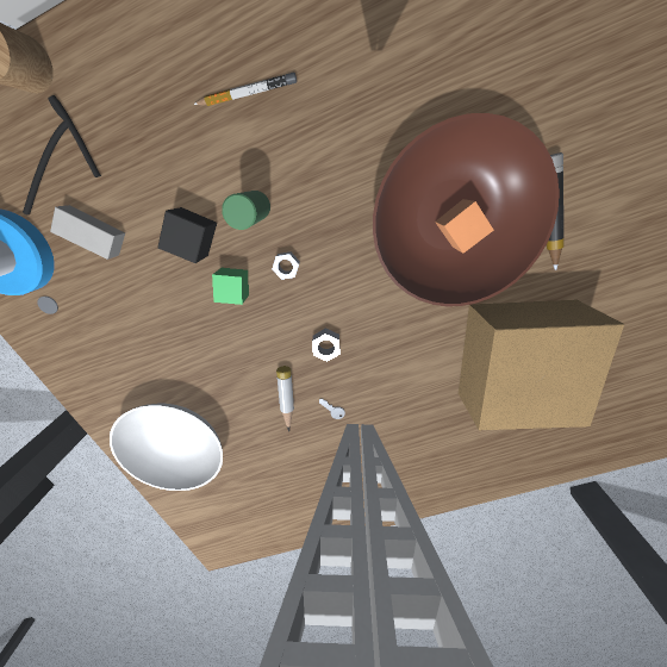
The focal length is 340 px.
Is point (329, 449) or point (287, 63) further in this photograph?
point (329, 449)

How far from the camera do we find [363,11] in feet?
0.944

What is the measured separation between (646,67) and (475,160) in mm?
160

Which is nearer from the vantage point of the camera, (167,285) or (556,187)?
(556,187)

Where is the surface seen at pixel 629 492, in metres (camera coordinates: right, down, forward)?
(1.547, 0.831, 1.778)

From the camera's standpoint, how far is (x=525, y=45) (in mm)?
297

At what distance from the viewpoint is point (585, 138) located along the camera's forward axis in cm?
32.6

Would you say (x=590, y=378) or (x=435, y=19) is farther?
(x=590, y=378)

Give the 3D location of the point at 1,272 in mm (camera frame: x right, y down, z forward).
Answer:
(-340, -63, 349)

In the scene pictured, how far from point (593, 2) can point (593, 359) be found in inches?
12.25

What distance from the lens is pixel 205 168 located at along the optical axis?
0.339 meters

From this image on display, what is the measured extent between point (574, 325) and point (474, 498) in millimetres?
333

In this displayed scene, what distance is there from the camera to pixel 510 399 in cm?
36.5

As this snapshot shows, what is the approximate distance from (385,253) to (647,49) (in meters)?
0.282

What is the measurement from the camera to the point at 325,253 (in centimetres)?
37.3

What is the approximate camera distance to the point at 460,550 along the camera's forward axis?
6.518ft

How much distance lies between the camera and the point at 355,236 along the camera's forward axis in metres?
0.365

